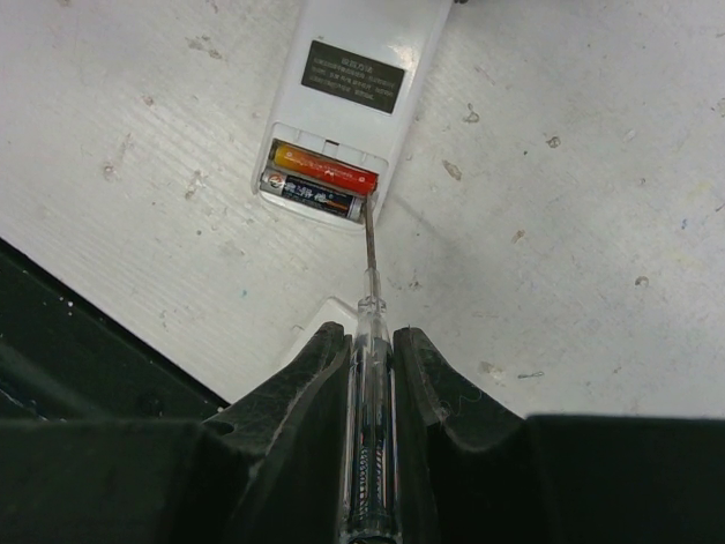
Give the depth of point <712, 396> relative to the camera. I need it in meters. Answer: roughly 0.241 meters
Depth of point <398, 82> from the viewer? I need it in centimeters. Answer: roughly 19.2 centimeters
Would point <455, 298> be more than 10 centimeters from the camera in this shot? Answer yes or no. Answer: yes
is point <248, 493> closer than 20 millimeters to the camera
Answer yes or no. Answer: no
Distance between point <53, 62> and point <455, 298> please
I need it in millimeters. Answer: roughly 201 millimeters
